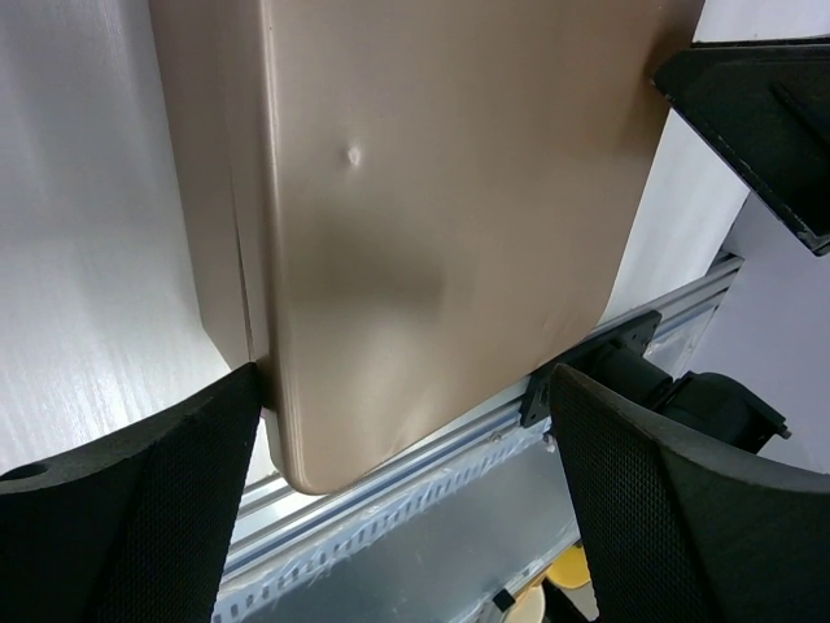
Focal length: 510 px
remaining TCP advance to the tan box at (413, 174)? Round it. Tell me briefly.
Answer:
About 1 inch along the axis.
